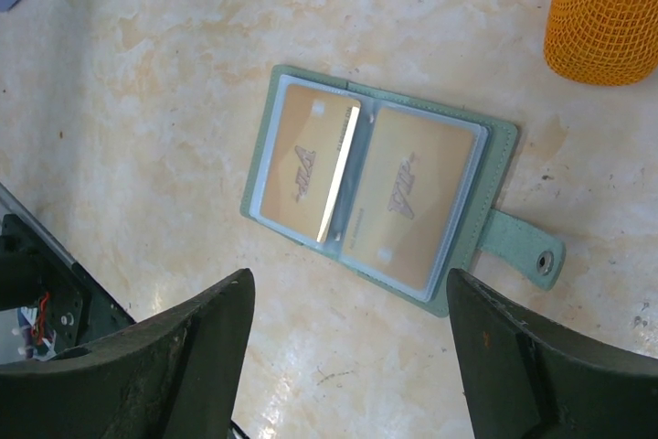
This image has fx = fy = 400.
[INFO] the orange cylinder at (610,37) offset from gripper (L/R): 9.1 cm right
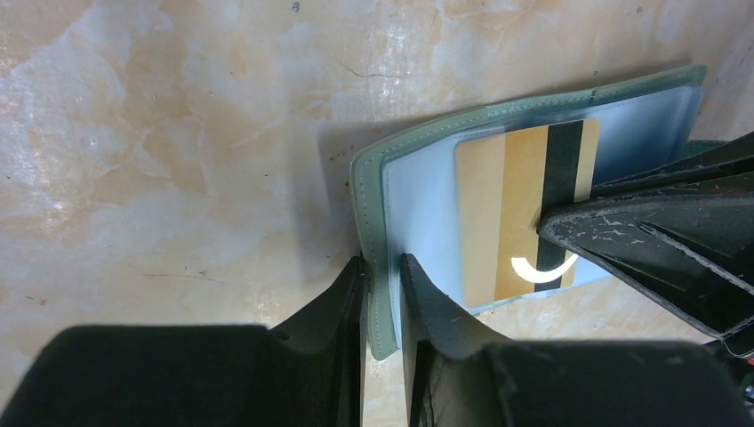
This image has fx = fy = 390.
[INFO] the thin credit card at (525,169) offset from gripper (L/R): 5.5 cm right
